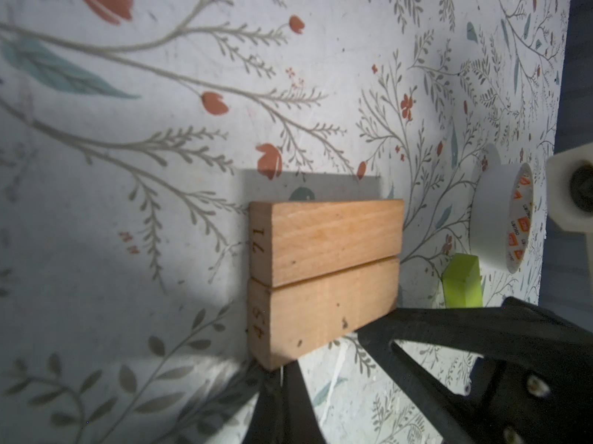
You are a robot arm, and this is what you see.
Comparing point (206, 93) and point (424, 286), the smaller distance from the camera belongs to point (206, 93).
Along the camera's viewing axis, point (188, 26) is 6.7 cm out.
The camera's distance to point (423, 104) is greater than its distance to point (323, 189) by 4.7 cm.
Between point (524, 404) and point (100, 315), the one that lies farther from the camera is point (524, 404).
